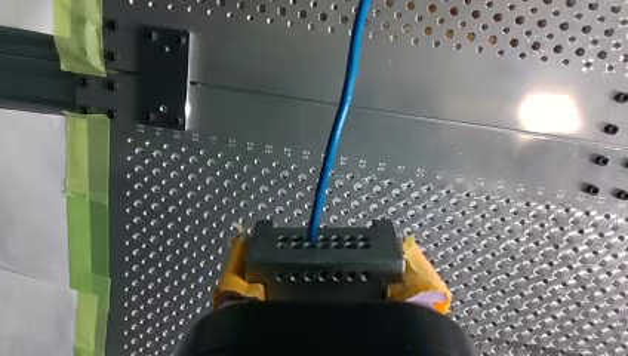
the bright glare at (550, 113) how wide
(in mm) That'd be about 36 mm.
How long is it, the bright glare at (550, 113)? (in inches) Around 2 in, longest side.
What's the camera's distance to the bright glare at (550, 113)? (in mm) About 429 mm from the camera.
